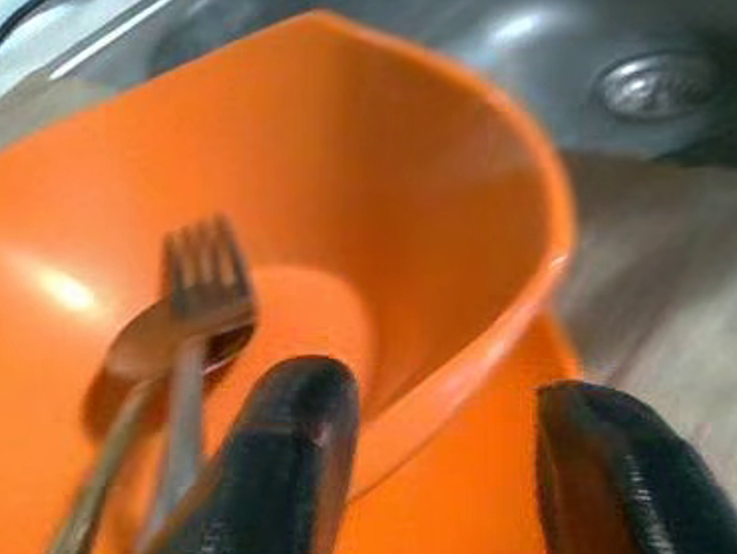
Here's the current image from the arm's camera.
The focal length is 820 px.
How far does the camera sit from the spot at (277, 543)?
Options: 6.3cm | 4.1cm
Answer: 6.3cm
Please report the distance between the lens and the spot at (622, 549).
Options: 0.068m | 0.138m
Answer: 0.068m
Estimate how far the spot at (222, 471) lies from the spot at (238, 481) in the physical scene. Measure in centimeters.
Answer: 0.3cm.
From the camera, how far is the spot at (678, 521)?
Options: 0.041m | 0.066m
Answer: 0.066m
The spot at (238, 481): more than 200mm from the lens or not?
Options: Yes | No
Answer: No
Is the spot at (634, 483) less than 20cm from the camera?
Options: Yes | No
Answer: Yes
